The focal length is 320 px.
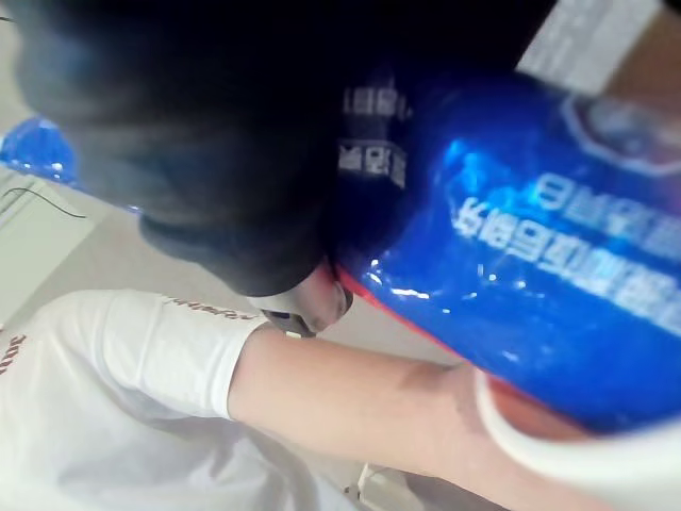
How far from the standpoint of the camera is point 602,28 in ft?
0.175

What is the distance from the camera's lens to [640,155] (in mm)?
52

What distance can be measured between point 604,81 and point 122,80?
79 millimetres

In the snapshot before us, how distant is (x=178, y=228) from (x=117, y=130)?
0.023 meters

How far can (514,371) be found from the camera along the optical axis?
7.4cm

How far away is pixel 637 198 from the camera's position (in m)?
0.052

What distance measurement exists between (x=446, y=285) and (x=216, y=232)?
0.053 meters

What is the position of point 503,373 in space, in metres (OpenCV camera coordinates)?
(0.041, 0.025, 0.076)

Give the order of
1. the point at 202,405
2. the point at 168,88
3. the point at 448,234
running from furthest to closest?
1. the point at 202,405
2. the point at 448,234
3. the point at 168,88

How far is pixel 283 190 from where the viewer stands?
63mm

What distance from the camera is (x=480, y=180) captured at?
6.3cm

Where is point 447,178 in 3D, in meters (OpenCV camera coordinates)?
(0.024, -0.018, 0.065)

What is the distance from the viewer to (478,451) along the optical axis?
0.155 m

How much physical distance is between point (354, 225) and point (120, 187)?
1.96 inches

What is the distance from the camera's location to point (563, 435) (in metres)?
0.084

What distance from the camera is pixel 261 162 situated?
5.6 cm

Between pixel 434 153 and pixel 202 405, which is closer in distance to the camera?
pixel 434 153

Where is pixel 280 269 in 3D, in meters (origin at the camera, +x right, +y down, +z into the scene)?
(-0.013, 0.001, 0.080)

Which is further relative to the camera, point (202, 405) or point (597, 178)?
point (202, 405)

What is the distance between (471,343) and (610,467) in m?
0.038

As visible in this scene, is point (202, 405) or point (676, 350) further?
point (202, 405)

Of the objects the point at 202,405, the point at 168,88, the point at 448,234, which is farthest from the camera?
the point at 202,405
